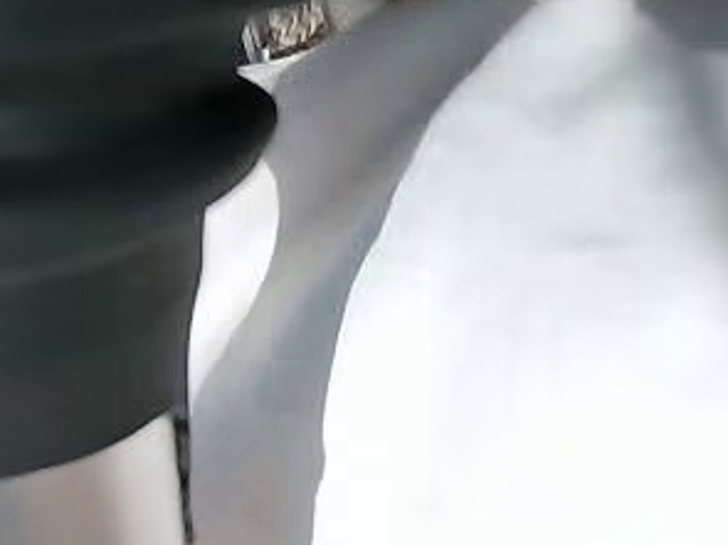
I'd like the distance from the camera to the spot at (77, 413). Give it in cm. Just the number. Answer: 8.6
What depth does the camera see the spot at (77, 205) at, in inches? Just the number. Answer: 2.8
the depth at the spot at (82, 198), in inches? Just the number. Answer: 2.8
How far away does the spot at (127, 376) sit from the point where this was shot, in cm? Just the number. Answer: 8.8
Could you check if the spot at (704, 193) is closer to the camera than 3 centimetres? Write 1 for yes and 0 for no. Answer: 0
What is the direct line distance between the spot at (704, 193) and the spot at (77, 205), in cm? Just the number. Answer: 6.3
